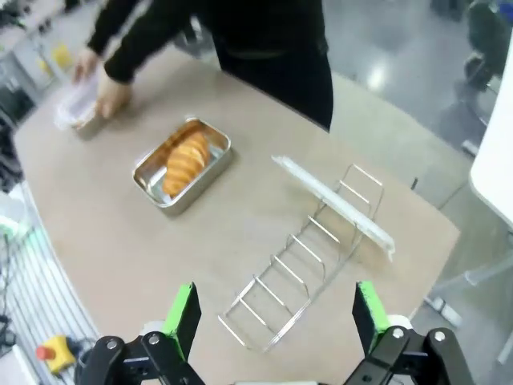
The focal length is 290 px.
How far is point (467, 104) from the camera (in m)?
1.674
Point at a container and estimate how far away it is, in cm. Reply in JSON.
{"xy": [150, 170], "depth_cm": 56.6}
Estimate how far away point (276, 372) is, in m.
0.396
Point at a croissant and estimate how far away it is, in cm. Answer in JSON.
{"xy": [187, 160], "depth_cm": 54.5}
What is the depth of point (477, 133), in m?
1.558
